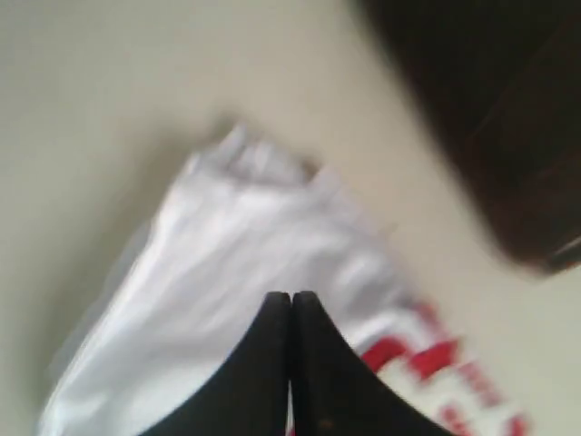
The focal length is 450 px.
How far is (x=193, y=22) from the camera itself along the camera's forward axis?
0.388 meters

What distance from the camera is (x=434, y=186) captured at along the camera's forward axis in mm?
341

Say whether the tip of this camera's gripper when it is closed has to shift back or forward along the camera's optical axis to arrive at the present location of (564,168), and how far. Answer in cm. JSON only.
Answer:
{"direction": "forward", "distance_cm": 11.7}

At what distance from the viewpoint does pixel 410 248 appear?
1.075ft

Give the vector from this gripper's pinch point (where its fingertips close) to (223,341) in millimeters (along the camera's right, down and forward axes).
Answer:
(-43, 63, 181)

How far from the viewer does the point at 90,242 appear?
1.095ft

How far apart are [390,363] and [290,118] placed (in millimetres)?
197

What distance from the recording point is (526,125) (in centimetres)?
24.5

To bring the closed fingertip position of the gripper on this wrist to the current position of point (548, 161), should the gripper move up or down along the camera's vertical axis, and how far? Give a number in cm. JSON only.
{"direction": "up", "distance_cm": 5.3}

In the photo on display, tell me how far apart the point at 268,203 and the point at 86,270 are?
5.51 inches

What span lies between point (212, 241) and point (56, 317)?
120mm

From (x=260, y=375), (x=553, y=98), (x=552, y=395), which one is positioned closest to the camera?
(x=260, y=375)

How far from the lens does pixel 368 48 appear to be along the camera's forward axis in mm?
377

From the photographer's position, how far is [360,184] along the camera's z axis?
1.122 ft

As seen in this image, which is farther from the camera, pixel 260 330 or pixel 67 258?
pixel 67 258

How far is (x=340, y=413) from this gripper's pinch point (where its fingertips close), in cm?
5.5

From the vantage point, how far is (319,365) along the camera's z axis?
0.081 metres

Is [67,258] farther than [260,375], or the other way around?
[67,258]

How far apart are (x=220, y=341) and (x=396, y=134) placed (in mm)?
203

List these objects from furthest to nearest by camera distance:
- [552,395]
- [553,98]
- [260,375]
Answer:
[552,395], [553,98], [260,375]

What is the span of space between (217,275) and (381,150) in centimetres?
15.8

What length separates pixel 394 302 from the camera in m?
0.315

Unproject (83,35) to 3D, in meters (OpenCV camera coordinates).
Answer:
(-0.177, -0.142, 0.389)

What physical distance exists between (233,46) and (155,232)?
17.1cm

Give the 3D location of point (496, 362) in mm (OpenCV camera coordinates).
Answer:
(139, 109, 303)

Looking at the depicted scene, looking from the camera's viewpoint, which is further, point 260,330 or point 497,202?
point 497,202

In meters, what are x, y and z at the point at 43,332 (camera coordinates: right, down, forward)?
(-0.170, 0.092, 0.313)
